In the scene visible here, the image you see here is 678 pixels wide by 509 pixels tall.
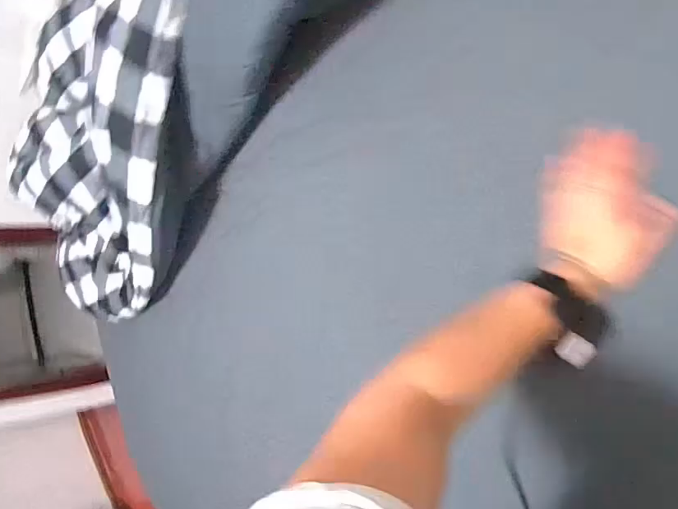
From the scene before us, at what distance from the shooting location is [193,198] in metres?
0.823

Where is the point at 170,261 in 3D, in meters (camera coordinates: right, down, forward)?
(-0.316, 0.019, 0.901)

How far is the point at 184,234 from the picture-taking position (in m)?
0.869

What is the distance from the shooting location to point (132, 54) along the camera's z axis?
2.052ft

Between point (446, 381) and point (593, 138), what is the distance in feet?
0.912

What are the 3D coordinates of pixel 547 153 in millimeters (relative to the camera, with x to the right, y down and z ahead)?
(206, -100, 464)

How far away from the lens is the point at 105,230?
952mm

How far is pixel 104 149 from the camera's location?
0.704 meters

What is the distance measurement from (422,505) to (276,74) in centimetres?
57.7

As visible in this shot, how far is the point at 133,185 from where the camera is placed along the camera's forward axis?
705 mm

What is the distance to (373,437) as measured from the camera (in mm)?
285

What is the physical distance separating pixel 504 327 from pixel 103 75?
64.4 cm

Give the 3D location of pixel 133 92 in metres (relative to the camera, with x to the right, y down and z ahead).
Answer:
(-0.299, -0.205, 0.639)

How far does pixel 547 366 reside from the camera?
17.03 inches

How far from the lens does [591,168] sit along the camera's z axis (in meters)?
0.422
